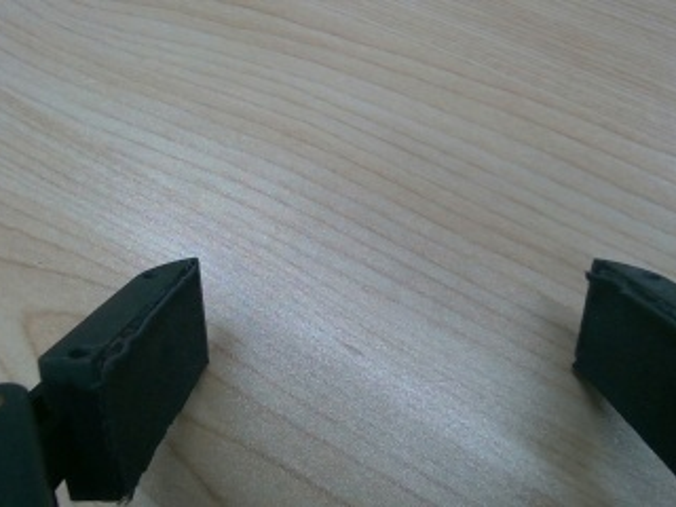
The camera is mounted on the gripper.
Prompt: What's the camera's distance to the spot at 191,197? Measure in cm. Round it. Format: JSON
Response: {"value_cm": 12}

Prompt: What is the distance between the camera and the spot at 666,41? Measure in cm. Round it. Format: JSON
Response: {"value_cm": 15}

Prompt: Estimate the real-world distance between the spot at 666,41 and the spot at 609,349. Measure in cm. Round it. Format: JSON
Response: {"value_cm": 13}

Prompt: Is the spot at 529,364 less than 6 centimetres away from where the picture was taken? Format: JSON
Response: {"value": false}

Prompt: I want to know how far the spot at 478,91 is from the camera. Measure in cm. Round it. Format: JSON
Response: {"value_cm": 14}

Prompt: I wonder if the spot at 539,47 is further away from the camera than the spot at 609,349. Format: JSON
Response: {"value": true}

Prompt: Camera-to-spot at 478,472 range? Measure in cm. Round it. Format: JSON
Response: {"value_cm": 9}

